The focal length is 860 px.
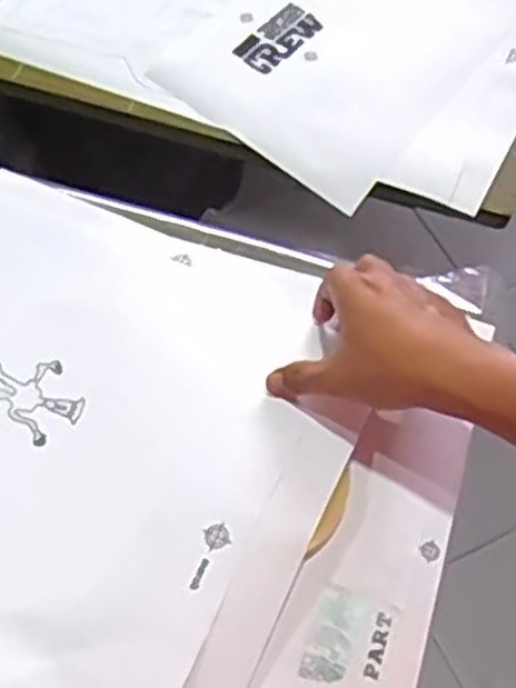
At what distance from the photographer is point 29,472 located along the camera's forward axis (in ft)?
1.713

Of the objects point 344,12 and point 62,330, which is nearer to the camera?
point 62,330

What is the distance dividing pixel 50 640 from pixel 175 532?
0.294ft

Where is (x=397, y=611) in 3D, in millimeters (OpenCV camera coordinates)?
(79, 151, 492)

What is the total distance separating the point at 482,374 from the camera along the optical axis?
45.2 cm

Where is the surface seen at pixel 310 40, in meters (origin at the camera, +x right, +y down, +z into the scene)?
(0.043, -0.246, 0.699)

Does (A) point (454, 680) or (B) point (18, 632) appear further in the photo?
(A) point (454, 680)

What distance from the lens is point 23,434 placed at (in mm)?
535

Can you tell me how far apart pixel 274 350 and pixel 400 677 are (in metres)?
0.207

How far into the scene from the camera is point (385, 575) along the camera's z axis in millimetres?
501

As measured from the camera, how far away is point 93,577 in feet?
1.613

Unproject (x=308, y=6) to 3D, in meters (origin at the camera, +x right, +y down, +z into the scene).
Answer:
(0.042, -0.281, 0.716)

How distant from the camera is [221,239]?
60.7 centimetres

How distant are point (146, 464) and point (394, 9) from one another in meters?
0.444

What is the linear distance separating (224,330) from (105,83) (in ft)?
0.804

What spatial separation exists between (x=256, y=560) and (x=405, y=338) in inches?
5.95

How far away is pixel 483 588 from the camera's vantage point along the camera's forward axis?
1.370 m

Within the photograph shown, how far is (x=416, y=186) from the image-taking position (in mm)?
637

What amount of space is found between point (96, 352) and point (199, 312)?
7.3cm

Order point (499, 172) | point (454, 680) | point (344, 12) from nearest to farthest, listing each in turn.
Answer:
1. point (499, 172)
2. point (344, 12)
3. point (454, 680)

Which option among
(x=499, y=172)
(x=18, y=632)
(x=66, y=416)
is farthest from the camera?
(x=499, y=172)

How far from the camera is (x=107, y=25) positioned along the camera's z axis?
0.700 meters

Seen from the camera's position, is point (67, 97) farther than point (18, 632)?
Yes
